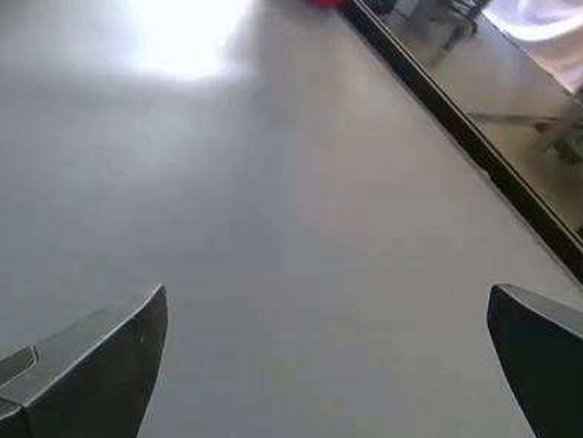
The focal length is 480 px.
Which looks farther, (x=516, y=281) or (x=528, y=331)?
(x=516, y=281)

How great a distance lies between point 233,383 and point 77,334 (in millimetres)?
143

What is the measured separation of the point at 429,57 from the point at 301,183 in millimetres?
2827

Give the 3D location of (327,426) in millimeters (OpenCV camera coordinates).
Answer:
(16, 95, 216)

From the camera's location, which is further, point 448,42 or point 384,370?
point 448,42

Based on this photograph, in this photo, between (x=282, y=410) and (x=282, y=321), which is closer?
(x=282, y=410)

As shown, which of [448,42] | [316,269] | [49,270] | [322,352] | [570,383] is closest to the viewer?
[570,383]

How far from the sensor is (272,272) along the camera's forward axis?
0.26 meters

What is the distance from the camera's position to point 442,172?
0.43 m

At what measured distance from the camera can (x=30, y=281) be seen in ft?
0.65

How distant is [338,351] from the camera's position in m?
0.25

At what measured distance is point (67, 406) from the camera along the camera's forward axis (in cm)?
6.5

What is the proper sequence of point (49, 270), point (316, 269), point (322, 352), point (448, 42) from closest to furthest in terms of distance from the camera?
point (49, 270) → point (322, 352) → point (316, 269) → point (448, 42)

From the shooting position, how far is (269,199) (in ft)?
0.99

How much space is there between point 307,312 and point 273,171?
0.350 feet

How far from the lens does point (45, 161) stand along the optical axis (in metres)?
0.24

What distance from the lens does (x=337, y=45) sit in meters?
0.51

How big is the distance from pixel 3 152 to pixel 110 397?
0.662 feet

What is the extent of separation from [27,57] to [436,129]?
0.36 m

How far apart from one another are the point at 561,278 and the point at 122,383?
41.8 centimetres

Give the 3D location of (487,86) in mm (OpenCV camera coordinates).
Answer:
(1229, -826, 2999)

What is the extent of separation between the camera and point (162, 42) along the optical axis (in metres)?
0.36

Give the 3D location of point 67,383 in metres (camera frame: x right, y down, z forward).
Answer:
(-0.031, 0.023, 0.065)
